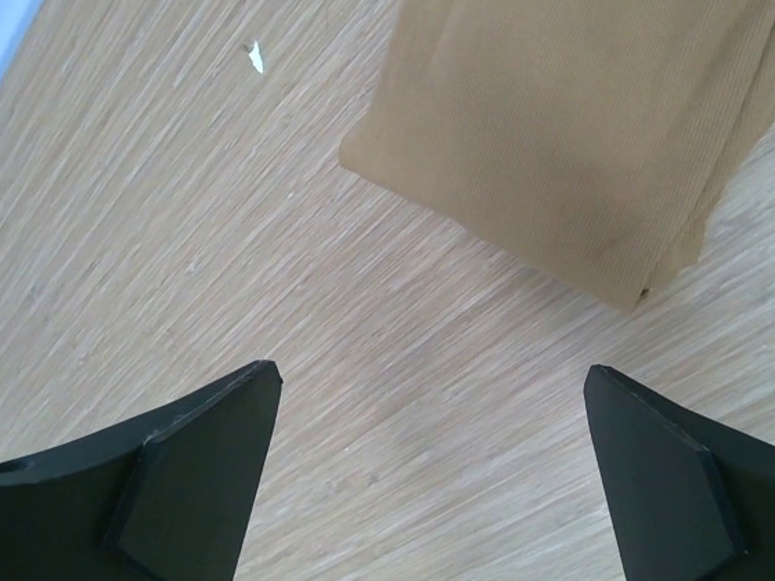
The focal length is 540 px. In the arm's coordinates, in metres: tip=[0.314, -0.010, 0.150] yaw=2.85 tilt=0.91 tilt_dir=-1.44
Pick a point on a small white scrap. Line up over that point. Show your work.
Small white scrap: at (252, 49)
Spot straight below the gripper: (560, 329)
Offset right in the image ≈ -0.196 m
Offset up in the image ≈ 0.168 m
Image right, in the arm's axes = (cos(yaw), sin(yaw)) = (cos(2.85), sin(2.85)) = (-0.958, 0.287)
Image up, in the arm's axes = (-sin(yaw), cos(yaw)) = (-0.287, -0.958)
Move = offset right · image right + offset up · image up = -0.196 · (-0.958, 0.287) + 0.168 · (-0.287, -0.958) = (0.140, -0.217) m
Goal = tip + move = (0.314, -0.010) + (0.140, -0.217) = (0.454, -0.227) m
Length of the move = √(0.140² + (-0.217)²) = 0.258 m
Lined up before moving (within 0.02 m)? 0.258 ≥ 0.02, so no
